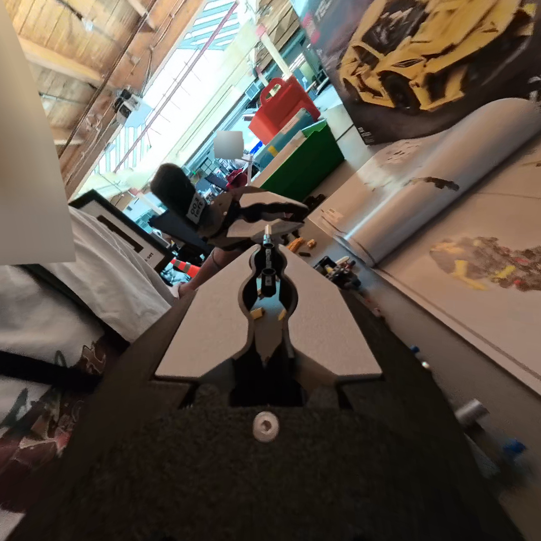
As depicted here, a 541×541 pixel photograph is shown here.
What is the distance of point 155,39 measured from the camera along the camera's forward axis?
3889 mm

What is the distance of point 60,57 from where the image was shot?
3.077m

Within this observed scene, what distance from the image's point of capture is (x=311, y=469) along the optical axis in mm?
43

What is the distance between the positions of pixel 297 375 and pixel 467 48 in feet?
1.198

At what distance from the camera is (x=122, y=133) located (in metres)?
4.847

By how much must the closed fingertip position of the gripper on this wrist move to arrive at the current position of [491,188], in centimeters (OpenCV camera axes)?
(20.5, -6.0, 5.7)

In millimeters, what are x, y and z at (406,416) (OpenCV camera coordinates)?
(33, 35, 55)

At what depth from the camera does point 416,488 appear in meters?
0.041

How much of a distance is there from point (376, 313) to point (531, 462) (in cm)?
11.3

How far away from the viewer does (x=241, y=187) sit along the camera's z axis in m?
0.320

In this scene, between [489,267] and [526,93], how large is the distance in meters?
0.199

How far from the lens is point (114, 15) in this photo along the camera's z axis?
3324mm

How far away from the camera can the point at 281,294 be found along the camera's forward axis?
0.354 ft

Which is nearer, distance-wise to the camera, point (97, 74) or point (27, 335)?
point (27, 335)

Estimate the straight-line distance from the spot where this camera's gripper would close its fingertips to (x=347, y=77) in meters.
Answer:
0.441

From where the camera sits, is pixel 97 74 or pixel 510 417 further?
pixel 97 74

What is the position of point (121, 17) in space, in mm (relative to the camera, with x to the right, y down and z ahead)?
(-2259, -3828, 3436)

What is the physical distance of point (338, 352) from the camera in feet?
0.230

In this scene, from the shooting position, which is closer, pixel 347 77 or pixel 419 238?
pixel 419 238

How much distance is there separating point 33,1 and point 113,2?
3.709ft

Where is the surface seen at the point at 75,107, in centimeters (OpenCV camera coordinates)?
(-340.2, -284.6, 396.3)

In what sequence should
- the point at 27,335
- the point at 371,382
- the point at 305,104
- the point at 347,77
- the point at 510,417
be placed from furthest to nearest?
1. the point at 305,104
2. the point at 347,77
3. the point at 27,335
4. the point at 510,417
5. the point at 371,382

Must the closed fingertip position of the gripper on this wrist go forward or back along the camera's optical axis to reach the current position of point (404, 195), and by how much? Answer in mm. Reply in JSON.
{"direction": "forward", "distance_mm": 84}

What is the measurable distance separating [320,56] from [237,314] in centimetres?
55.3

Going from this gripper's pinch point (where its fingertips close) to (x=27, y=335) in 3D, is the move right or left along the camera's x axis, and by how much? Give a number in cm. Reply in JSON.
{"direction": "left", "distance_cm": 22.3}

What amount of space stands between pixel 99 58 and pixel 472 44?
5550 mm

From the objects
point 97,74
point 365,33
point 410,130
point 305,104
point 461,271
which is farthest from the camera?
point 97,74
